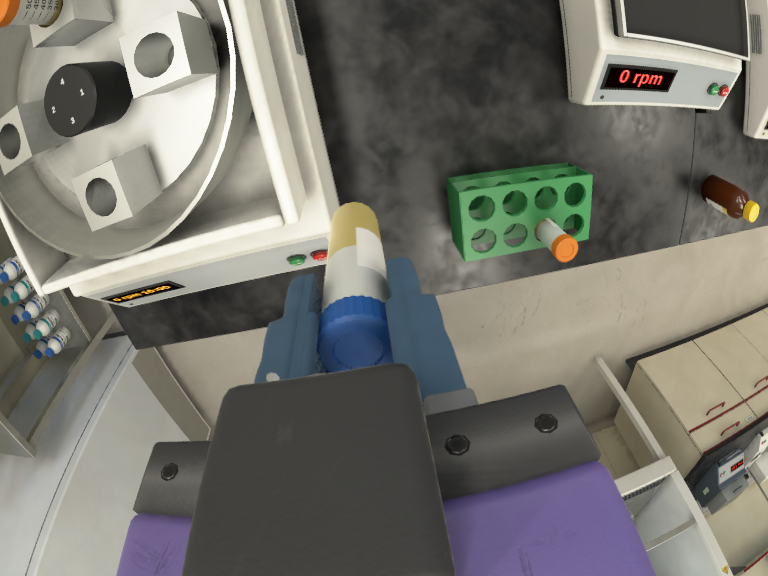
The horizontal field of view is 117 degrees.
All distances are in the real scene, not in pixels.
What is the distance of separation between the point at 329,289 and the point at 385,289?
0.86 inches

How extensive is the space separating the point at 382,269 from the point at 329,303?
0.033 meters

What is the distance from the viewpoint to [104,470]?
0.993m

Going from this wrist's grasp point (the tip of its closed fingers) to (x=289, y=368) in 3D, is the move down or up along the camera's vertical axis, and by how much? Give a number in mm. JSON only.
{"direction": "down", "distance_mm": 20}

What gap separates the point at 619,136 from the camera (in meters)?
0.436

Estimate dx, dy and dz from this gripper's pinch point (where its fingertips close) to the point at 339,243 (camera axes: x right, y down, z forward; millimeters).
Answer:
(-9, -23, 16)

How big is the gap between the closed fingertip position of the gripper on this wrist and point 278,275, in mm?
379

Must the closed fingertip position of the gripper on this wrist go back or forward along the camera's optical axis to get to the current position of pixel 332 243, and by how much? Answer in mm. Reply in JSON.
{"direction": "forward", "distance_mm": 24}

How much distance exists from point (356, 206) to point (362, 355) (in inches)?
4.23

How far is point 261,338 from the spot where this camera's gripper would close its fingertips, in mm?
1597

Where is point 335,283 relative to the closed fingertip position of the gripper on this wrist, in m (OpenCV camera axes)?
(-0.007, -0.004, -0.013)

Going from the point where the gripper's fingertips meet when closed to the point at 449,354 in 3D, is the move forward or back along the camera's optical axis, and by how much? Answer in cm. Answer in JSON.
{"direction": "back", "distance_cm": 5.9}

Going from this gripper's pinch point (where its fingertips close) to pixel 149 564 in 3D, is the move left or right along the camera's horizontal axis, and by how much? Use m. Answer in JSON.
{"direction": "left", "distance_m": 0.031}

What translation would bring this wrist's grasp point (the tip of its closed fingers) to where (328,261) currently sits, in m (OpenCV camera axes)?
(-0.014, -0.015, 0.012)

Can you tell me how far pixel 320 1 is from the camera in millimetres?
331

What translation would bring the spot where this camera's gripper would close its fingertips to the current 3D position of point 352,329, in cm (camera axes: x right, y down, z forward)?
(0.1, 1.1, -3.5)

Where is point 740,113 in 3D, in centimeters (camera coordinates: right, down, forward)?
(63.9, -31.3, 40.6)

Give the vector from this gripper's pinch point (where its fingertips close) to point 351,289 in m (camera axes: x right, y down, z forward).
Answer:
(0.000, -0.002, -0.021)

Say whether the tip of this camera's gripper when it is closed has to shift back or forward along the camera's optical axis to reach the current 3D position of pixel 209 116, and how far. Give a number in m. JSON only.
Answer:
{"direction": "forward", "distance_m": 0.111}

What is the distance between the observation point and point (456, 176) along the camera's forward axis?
45.7cm
